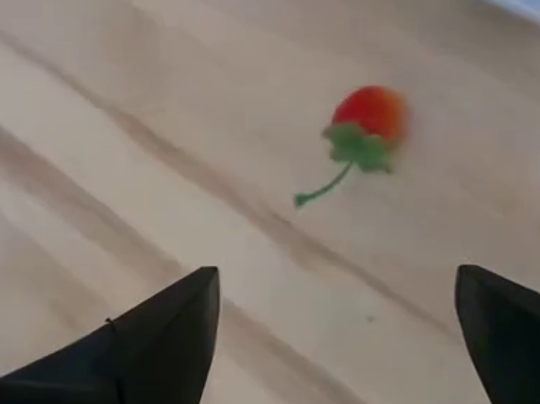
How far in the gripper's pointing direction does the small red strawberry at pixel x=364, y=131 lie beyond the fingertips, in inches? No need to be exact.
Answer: Roughly 2 inches.
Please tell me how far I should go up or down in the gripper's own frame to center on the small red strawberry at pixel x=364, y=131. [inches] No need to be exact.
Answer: Approximately 1 inch up.
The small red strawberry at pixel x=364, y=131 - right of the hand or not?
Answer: Yes.
